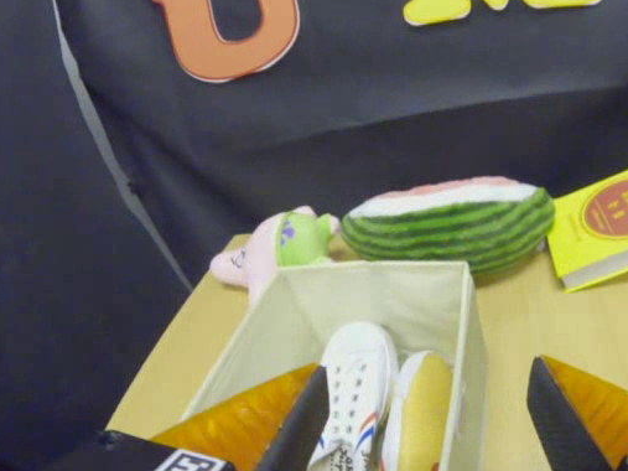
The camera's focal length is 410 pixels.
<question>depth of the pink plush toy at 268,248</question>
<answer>about 55.1 centimetres</answer>
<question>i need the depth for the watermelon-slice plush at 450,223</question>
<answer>about 45.5 centimetres</answer>
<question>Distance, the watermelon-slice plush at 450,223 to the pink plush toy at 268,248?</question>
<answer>about 24.4 centimetres</answer>
